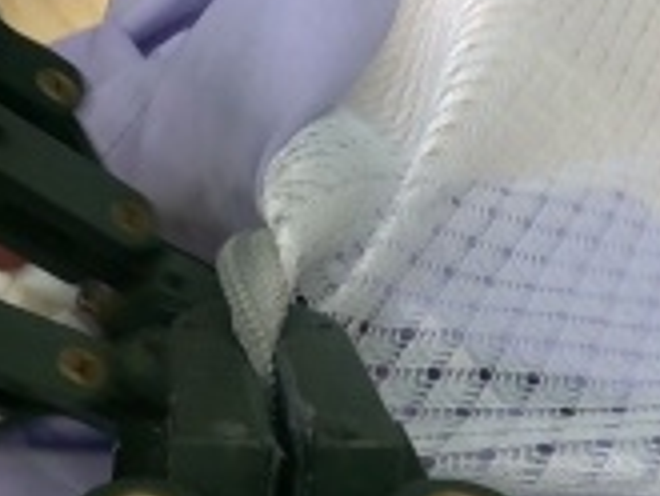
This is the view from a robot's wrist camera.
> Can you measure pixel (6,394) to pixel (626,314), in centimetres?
13.3 cm
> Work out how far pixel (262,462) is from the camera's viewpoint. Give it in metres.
0.094 m
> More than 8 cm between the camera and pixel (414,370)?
yes
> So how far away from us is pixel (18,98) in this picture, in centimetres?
14.1 cm
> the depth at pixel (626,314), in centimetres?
19.3 cm
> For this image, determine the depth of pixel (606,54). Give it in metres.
0.221 m
